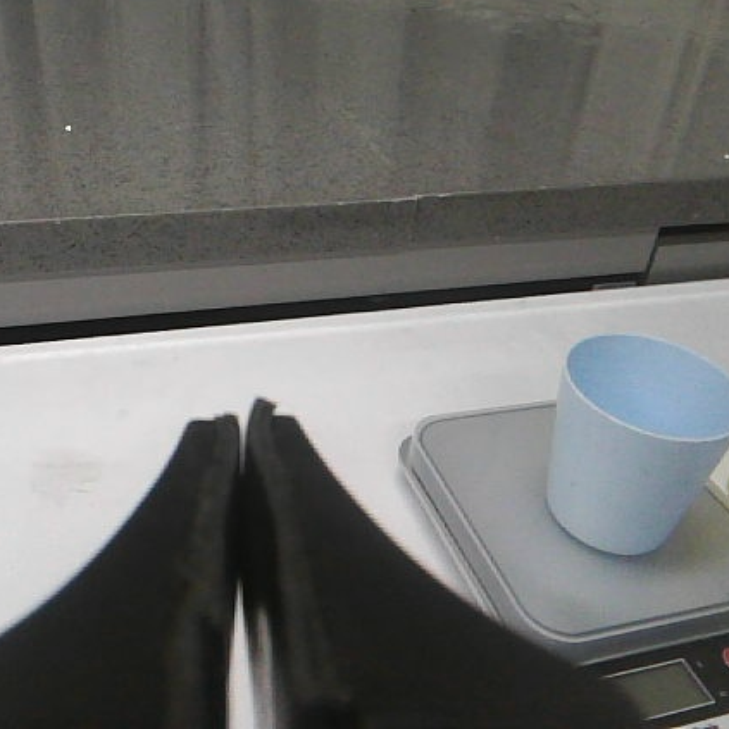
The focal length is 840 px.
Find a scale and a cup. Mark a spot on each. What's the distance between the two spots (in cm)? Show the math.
Scale: at (681, 624), depth: about 36.9 cm
Cup: at (640, 466), depth: about 35.6 cm
Difference across the image: about 7.6 cm
Depth difference = 36.9 - 35.6 = 1.3 cm
Total distance = sqrt(difference across the image^2 + depth difference^2) = sqrt(7.6^2 + 1.3^2) = 7.7 cm
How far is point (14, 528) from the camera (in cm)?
44.5
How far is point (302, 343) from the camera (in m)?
0.594
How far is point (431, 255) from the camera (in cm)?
62.8
